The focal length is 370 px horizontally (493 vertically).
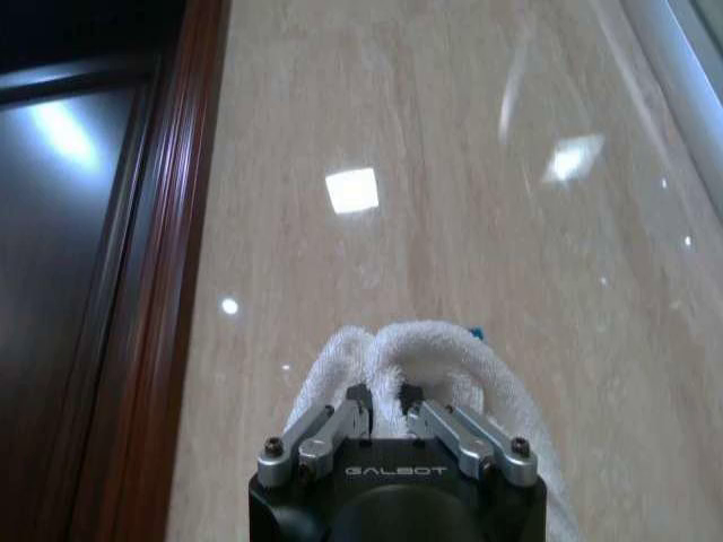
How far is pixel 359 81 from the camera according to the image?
0.447 metres

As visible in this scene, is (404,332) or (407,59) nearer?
(404,332)

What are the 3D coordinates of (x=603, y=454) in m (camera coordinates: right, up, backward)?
(0.181, -0.102, -0.279)

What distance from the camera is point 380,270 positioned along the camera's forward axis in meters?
0.358

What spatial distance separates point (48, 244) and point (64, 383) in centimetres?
16.2

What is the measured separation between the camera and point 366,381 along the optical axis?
0.669 feet

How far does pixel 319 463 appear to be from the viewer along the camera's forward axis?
0.125m

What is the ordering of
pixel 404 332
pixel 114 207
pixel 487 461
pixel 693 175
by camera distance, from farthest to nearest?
pixel 114 207 → pixel 693 175 → pixel 404 332 → pixel 487 461

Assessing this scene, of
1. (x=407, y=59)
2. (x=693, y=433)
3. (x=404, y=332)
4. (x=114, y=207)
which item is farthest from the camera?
(x=114, y=207)

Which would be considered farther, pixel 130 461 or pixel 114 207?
pixel 114 207

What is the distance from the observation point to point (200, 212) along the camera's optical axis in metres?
0.395

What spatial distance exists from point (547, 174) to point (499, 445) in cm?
30.0

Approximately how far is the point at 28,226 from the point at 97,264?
0.124 m

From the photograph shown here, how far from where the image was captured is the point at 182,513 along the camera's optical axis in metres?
0.301

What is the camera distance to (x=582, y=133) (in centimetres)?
38.5

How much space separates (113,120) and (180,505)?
478 millimetres

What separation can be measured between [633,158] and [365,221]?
0.273m

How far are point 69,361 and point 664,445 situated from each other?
2.056 ft

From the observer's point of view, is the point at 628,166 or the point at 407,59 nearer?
the point at 628,166

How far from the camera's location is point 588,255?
337 mm

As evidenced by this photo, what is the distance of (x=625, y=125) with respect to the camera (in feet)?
1.250

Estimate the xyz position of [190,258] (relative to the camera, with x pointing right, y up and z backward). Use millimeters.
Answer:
(-183, 15, -372)

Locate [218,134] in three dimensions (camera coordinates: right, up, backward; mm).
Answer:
(-182, 130, -439)
